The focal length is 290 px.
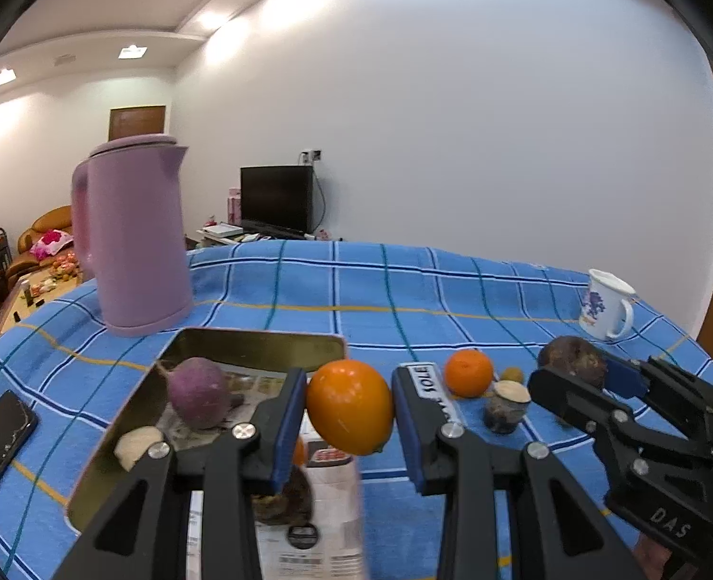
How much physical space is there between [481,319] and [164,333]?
0.416 meters

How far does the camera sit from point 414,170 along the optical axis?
144.5 centimetres

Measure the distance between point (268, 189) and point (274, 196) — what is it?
0.093 metres

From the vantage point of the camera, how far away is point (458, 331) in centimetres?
34.4

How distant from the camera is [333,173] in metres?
1.745

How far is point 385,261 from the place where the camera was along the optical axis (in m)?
0.437

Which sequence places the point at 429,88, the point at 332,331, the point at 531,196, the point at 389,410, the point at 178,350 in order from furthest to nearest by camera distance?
1. the point at 429,88
2. the point at 531,196
3. the point at 332,331
4. the point at 178,350
5. the point at 389,410

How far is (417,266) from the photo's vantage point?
44.0 centimetres

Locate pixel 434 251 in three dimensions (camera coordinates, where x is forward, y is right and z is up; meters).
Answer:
(0.460, 0.127, 0.062)

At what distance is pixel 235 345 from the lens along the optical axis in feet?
0.771

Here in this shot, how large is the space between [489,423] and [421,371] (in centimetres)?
8.7

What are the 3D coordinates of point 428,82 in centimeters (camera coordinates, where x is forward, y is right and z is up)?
(123.4, 39.4, 111.9)

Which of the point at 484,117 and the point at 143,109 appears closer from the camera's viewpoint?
the point at 484,117

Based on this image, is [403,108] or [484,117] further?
[403,108]

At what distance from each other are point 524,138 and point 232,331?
4.745 ft

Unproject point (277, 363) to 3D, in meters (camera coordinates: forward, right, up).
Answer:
(0.246, -0.070, -0.065)

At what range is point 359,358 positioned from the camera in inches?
11.15

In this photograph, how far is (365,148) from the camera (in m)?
1.571

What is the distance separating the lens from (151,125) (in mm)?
2877

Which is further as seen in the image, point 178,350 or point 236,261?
point 236,261

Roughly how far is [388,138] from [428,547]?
169.4cm

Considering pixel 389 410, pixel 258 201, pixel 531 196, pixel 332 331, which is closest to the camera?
pixel 389 410

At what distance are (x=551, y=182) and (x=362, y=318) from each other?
1.260 metres
